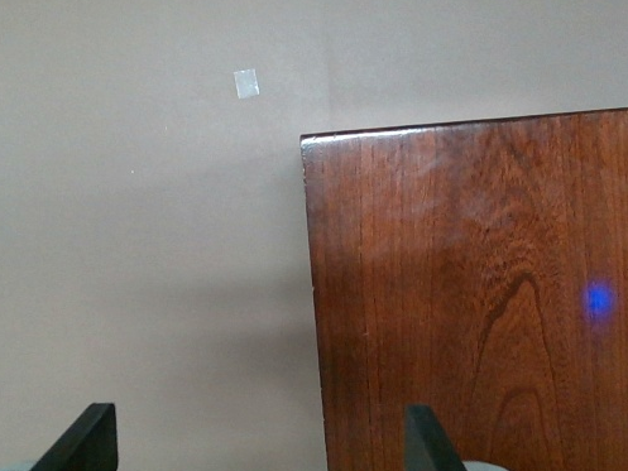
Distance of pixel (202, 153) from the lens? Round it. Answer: 55cm.
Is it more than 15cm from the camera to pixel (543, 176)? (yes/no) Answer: Yes.
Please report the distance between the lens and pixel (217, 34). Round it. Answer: 53cm.
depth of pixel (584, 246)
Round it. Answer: 36cm.
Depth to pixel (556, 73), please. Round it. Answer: 55cm.
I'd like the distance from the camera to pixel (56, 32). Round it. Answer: 53cm.
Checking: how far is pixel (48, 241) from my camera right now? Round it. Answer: 56cm.
